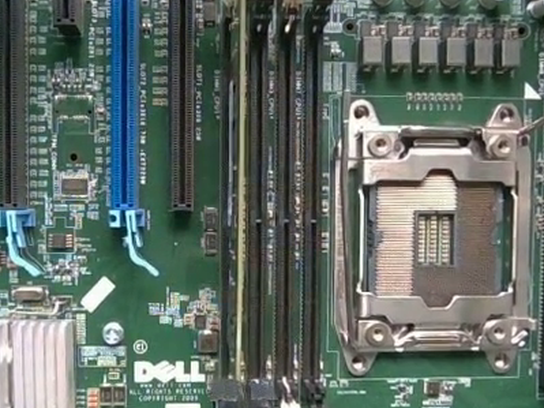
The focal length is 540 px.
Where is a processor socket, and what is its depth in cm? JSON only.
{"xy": [436, 234], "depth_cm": 20.1}
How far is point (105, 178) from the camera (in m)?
0.20
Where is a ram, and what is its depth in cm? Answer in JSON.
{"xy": [244, 173], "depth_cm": 19.8}
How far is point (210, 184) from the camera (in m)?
0.20
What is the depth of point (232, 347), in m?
0.20
